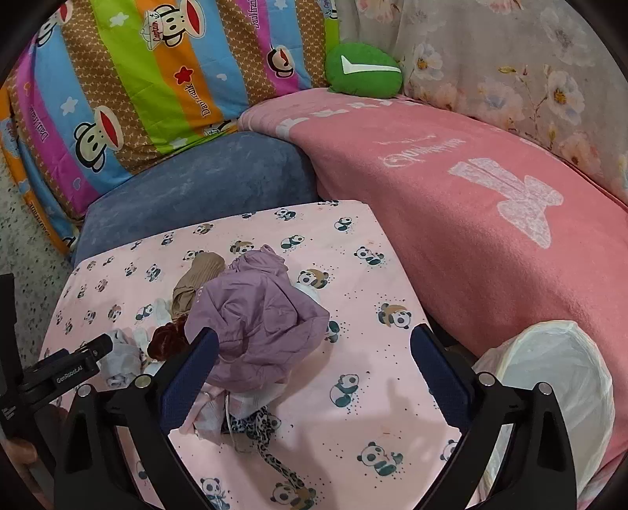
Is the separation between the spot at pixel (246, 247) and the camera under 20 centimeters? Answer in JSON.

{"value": false}

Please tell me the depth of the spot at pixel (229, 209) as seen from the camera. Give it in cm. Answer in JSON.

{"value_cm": 57.4}

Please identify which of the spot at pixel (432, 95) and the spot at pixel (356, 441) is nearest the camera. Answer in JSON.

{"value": "spot at pixel (356, 441)"}

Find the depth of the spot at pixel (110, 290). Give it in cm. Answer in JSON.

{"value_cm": 29.8}

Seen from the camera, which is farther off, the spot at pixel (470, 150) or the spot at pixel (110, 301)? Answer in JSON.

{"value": "spot at pixel (470, 150)"}

